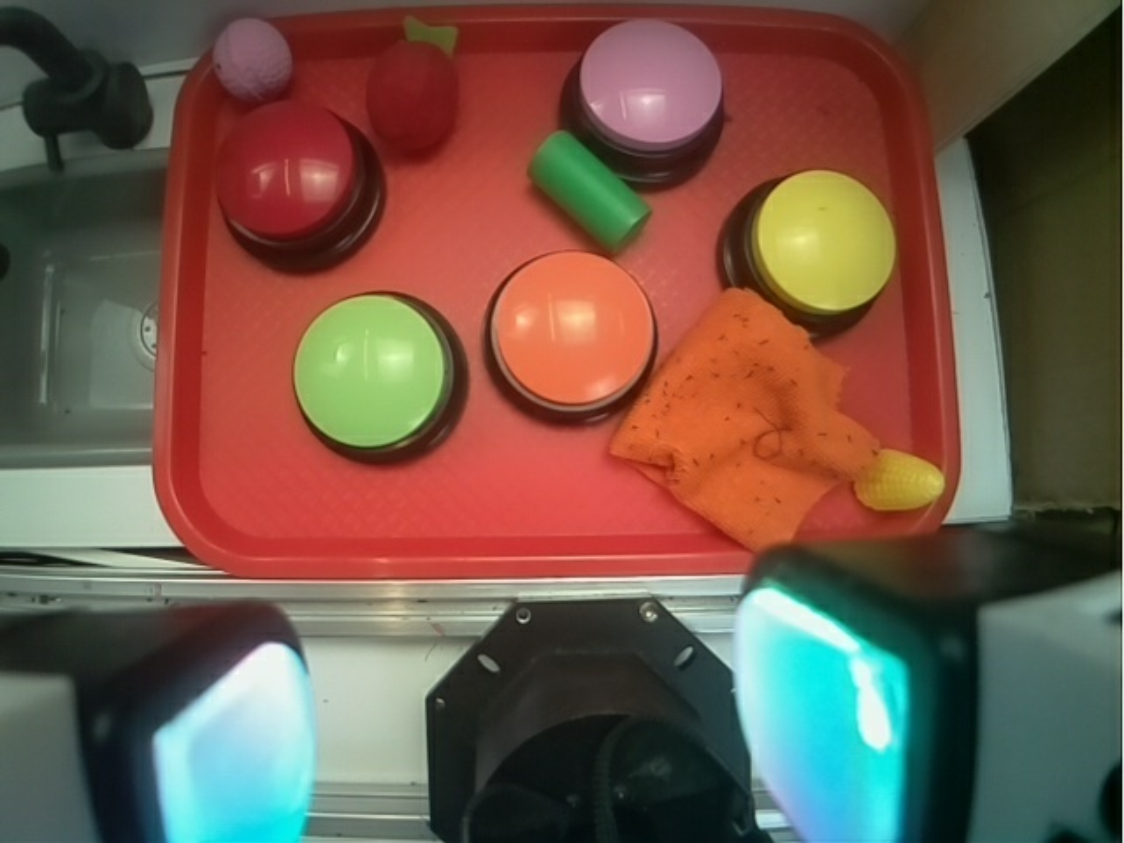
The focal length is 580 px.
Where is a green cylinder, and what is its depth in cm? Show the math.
Position in the image: (589, 185)
Endpoints: (540, 148), (634, 234)
Apparent size = sqrt((634 - 540)**2 + (234 - 148)**2) = 127 px
Actual size ~ 6.5 cm
Depth = focal length * actual size / apparent size = 580 * 6.5 / 127 = 29.7 cm
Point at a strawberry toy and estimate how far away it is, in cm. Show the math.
Position in the image: (410, 92)
Endpoints: (367, 85), (457, 85)
Apparent size = 457 - 367 = 90 px
Actual size ~ 4.6 cm
Depth = focal length * actual size / apparent size = 580 * 4.6 / 90 = 29.6 cm
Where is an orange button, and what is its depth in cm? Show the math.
Position in the image: (571, 331)
Endpoints: (511, 275), (630, 394)
Apparent size = sqrt((630 - 511)**2 + (394 - 275)**2) = 168 px
Actual size ~ 8.0 cm
Depth = focal length * actual size / apparent size = 580 * 8.0 / 168 = 27.6 cm
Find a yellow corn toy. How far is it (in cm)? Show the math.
Position in the image: (901, 476)
Endpoints: (877, 510), (922, 459)
Apparent size = sqrt((922 - 877)**2 + (510 - 459)**2) = 68 px
Actual size ~ 3.4 cm
Depth = focal length * actual size / apparent size = 580 * 3.4 / 68 = 29.0 cm
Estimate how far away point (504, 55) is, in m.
0.313
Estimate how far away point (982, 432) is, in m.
0.301
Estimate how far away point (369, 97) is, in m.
0.292
